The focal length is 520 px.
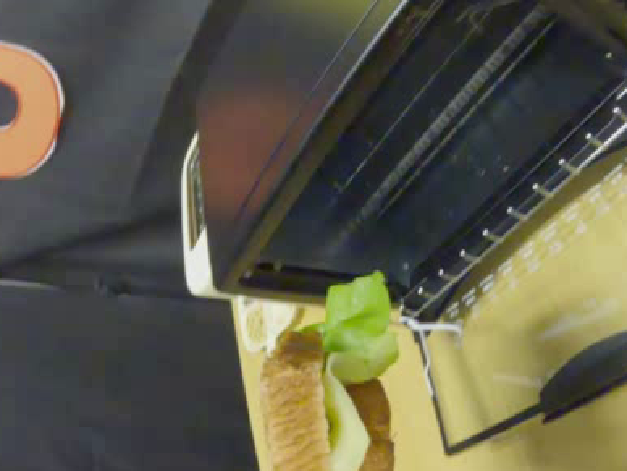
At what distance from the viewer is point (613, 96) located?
258 millimetres

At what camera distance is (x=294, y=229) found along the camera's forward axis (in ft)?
1.085

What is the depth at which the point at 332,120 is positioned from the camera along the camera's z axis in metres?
0.246

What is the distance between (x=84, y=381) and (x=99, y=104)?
0.554 m

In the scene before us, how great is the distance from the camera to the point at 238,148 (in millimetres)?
329

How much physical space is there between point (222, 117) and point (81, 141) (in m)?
0.449

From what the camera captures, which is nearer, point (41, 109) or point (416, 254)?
point (416, 254)

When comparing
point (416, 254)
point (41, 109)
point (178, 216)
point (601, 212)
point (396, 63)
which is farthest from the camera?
point (178, 216)

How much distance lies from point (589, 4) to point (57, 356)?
3.159ft

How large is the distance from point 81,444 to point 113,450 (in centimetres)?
6.1

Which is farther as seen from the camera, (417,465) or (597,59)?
(417,465)

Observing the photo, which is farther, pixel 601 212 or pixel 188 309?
pixel 188 309

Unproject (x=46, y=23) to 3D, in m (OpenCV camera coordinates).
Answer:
(-0.355, -0.337, 0.575)

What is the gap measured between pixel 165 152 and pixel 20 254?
0.362 m

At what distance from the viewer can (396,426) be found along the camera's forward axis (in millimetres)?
432

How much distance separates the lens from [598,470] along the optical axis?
0.837 ft

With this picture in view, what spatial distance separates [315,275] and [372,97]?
0.499ft

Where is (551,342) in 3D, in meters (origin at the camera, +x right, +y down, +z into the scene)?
(0.160, 0.079, 0.317)

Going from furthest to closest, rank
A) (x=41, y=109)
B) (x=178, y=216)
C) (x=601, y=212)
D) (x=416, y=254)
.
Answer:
1. (x=178, y=216)
2. (x=41, y=109)
3. (x=416, y=254)
4. (x=601, y=212)

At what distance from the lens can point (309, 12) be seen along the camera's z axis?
0.916 ft

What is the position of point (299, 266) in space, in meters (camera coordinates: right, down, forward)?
(-0.009, 0.024, 0.357)

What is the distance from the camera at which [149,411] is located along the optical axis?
2.837ft

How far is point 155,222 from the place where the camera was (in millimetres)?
841
